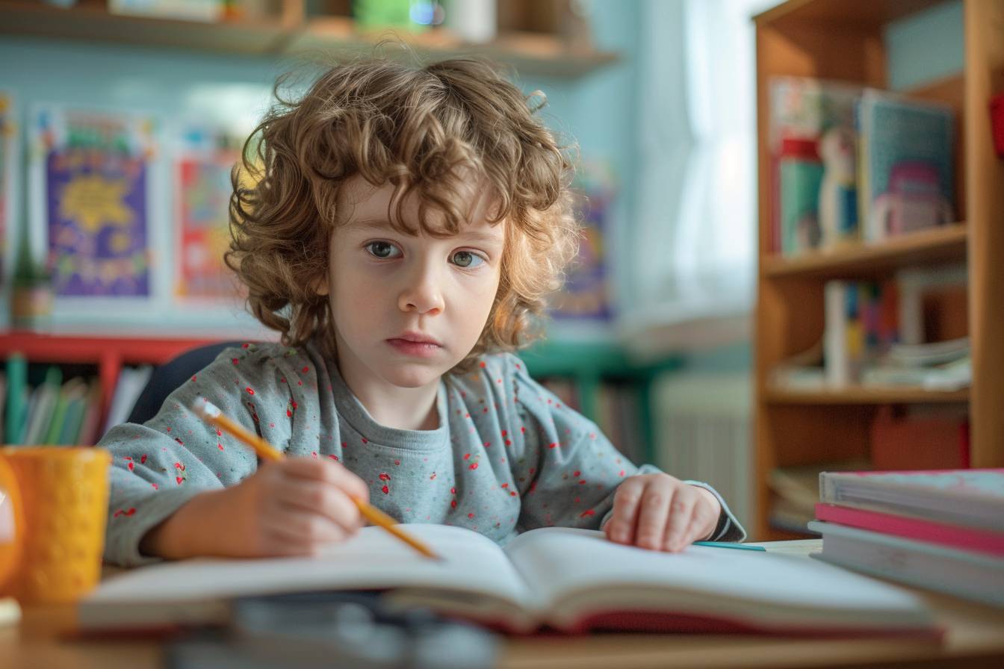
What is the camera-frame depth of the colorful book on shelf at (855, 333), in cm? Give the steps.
Opposite edges: (853, 281), (853, 384)
Actual size across the view ≈ 19.5 cm
Size in the image = 384 − 281 = 103 px
Focal length ≈ 960 px
Depth = focal length × actual size / size in the image = 960 × 19.5 / 103 = 181.7 cm
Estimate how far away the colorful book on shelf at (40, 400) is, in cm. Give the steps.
Opposite edges: (55, 366), (31, 445)
Actual size across the view ≈ 18.7 cm
Size in the image = √((55 − 31)² + (445 − 366)²) = 83 px
Depth = focal length × actual size / size in the image = 960 × 18.7 / 83 = 216.3 cm
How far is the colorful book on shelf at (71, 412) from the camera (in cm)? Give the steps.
Opposite edges: (81, 380), (68, 445)
Actual size across the view ≈ 15.2 cm
Size in the image = √((81 − 68)² + (445 − 380)²) = 66 px
Depth = focal length × actual size / size in the image = 960 × 15.2 / 66 = 221.1 cm
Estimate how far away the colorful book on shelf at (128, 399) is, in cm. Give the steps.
Opposite edges: (137, 367), (103, 434)
Actual size across the view ≈ 17.2 cm
Size in the image = √((137 − 103)² + (434 − 367)²) = 75 px
Depth = focal length × actual size / size in the image = 960 × 17.2 / 75 = 220.2 cm
